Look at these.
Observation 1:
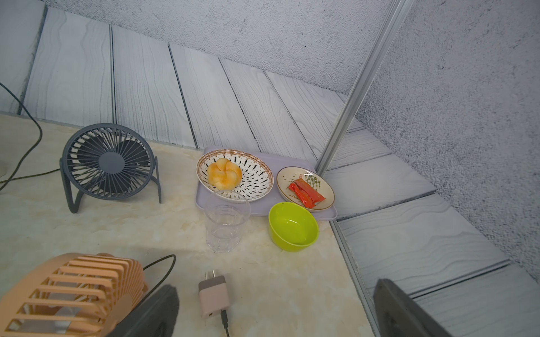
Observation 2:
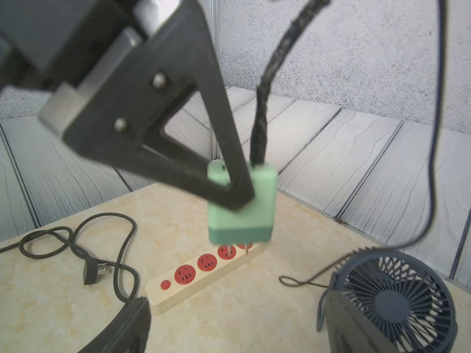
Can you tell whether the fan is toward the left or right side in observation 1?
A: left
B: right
A
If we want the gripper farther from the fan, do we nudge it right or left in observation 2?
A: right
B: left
B
